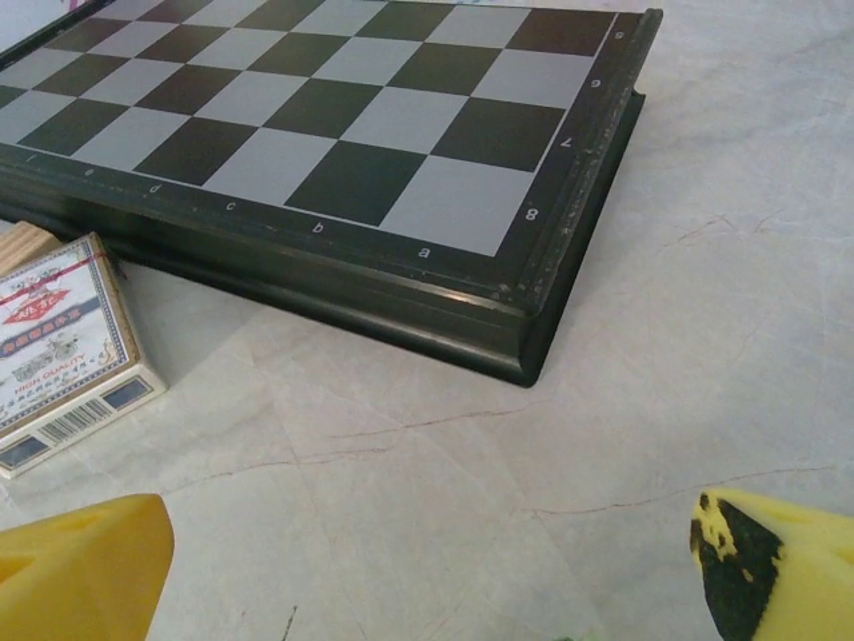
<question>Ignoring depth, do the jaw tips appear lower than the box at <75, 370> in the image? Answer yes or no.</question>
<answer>Yes</answer>
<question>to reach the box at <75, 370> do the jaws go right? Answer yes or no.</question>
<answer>No</answer>
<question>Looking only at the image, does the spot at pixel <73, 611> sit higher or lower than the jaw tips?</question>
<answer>Lower</answer>
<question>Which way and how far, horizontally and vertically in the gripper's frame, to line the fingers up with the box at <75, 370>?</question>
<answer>Left 4.9 in and down 0.9 in</answer>
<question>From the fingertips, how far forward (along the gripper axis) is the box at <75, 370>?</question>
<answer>3.5 in</answer>
